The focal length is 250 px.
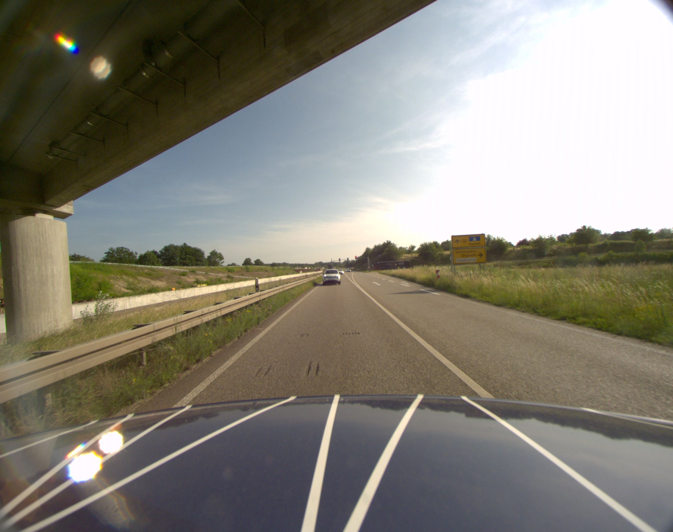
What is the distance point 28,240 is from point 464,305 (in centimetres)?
1765

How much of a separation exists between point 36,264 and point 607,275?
24.8 metres

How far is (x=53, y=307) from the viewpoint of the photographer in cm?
1042

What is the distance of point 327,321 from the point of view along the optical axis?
7.84 meters

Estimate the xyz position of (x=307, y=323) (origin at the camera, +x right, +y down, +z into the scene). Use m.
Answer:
(-0.90, 1.80, 7.68)

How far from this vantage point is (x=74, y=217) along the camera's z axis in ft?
37.7

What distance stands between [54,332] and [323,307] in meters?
11.3

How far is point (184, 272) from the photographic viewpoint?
76207mm

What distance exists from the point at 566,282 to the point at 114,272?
243 feet

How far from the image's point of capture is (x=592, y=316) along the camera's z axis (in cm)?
639

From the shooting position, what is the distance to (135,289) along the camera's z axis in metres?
51.1

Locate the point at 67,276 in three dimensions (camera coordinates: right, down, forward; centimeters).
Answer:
(-1208, 50, 1111)

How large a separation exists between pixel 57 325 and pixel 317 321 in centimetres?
1160

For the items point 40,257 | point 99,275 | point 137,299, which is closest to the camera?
point 40,257

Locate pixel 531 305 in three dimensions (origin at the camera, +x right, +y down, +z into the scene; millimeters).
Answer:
(6790, 1388, 8536)

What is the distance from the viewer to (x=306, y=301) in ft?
42.5

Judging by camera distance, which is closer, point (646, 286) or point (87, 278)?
point (646, 286)

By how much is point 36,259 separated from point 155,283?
194 ft

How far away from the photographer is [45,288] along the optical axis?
33.5 feet

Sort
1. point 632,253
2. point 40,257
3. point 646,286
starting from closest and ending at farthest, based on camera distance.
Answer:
1. point 646,286
2. point 40,257
3. point 632,253

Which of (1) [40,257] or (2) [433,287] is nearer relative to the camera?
(1) [40,257]

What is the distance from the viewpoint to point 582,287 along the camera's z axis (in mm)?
9601
